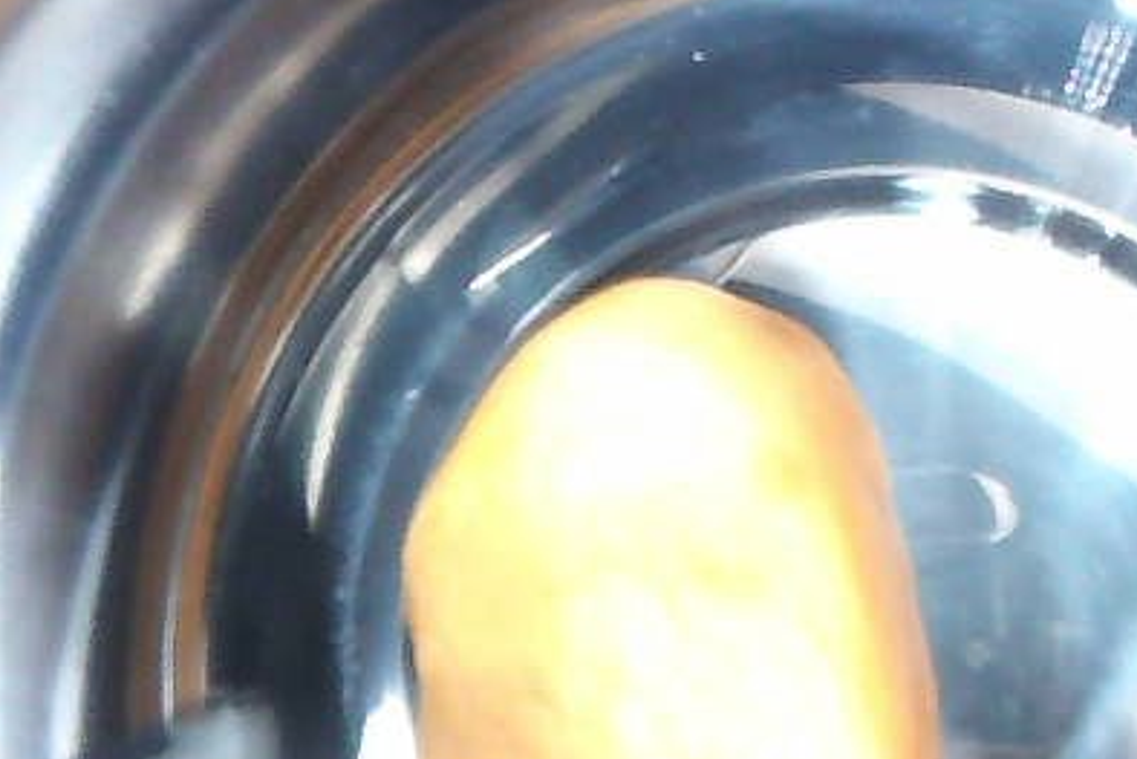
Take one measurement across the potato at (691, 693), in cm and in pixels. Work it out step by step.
Physical span ≈ 5.1 cm
Edges: (418, 737), (928, 655)
Span in the image = sqrt((928 - 418)^2 + (737 - 655)^2) = 517 px
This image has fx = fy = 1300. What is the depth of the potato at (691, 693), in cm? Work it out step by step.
Distance = focal length * physical span / span in the image = 1300 * 5.1 / 517 = 12.8 cm
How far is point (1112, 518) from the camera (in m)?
0.187
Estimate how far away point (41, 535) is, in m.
0.144
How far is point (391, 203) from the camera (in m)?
0.169
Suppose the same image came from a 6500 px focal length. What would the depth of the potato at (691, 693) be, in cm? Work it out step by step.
Distance = focal length * physical span / span in the image = 6500 * 5.1 / 517 = 64.1 cm
